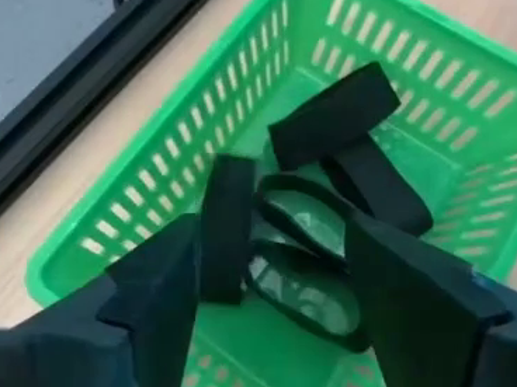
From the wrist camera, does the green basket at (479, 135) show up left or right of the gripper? Right
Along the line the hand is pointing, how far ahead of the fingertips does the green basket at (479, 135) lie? ~7.4 centimeters
